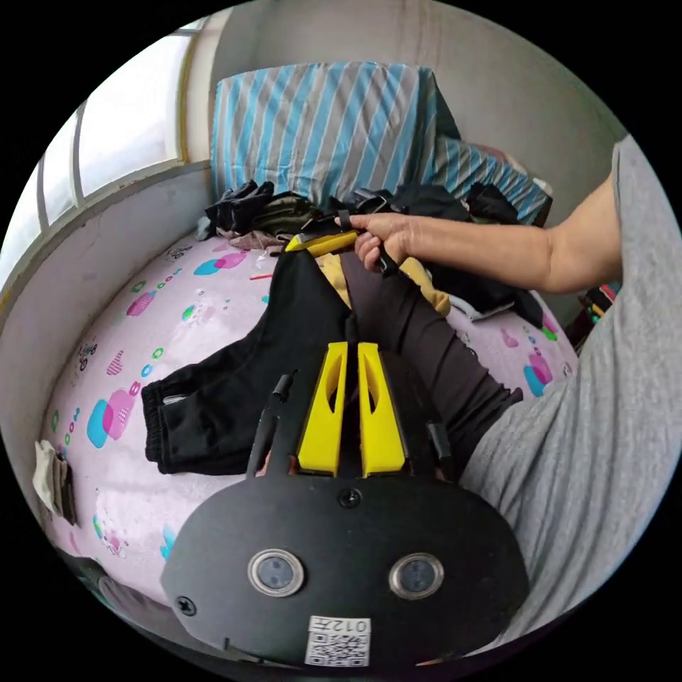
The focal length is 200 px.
- Please tell me the depth of the spot at x=219, y=250 as seen from the camera. Measure in metres. No need to be exact.
- 0.95 m
- distance from camera to the spot at x=230, y=185? Measure in metres. No need to be exact.
- 1.10 m
- need distance the spot at x=185, y=262 to the spot at x=226, y=301
Measure in metres. No need to be exact.
- 0.58 m
- Would the spot at x=219, y=263 be more than 0.56 m from the camera in this shot?
- yes
- Between the spot at x=214, y=229 and the spot at x=226, y=301, which is nearer the lens?
- the spot at x=226, y=301
- checking depth order, the spot at x=185, y=262 or the spot at x=274, y=516 nearer the camera?
- the spot at x=274, y=516
- If you measured straight from the spot at x=274, y=516 to the spot at x=219, y=250 with a ruler, what would you get? Measure in metres. No need to be exact.
- 1.31 m
- The spot at x=214, y=229 to the spot at x=230, y=185, how far? Measure in metres. No need to be exact.
- 0.46 m
